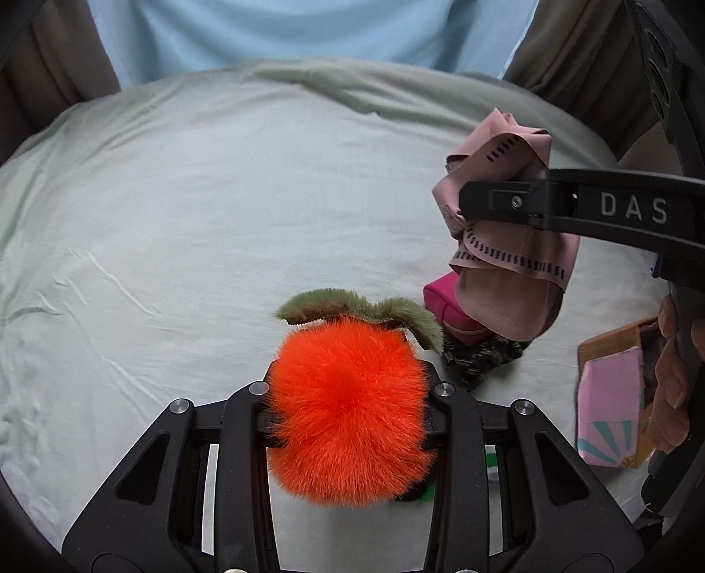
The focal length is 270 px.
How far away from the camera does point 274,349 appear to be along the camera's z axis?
0.637ft

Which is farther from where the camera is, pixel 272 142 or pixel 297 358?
pixel 272 142

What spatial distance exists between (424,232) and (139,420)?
31.3 centimetres

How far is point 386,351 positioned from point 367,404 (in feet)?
0.060

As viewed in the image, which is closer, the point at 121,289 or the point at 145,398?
the point at 145,398

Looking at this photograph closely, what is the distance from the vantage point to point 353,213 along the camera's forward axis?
256mm

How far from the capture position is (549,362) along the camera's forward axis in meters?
0.213

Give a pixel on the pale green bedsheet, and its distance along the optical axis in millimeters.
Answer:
(198, 220), 233 millimeters

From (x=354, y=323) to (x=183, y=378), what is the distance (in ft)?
0.555

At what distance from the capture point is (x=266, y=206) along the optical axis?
0.248 metres

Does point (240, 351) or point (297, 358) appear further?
point (240, 351)

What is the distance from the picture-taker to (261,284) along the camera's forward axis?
0.215 m

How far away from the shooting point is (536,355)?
215 millimetres

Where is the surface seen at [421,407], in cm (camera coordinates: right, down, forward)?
(2.1, 3.9, 7.1)

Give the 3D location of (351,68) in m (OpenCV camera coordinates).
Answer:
(0.003, -0.322, 0.338)

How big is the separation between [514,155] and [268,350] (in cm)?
19.9

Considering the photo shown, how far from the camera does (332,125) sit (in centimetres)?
31.5

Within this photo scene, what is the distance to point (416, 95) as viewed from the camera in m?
0.340
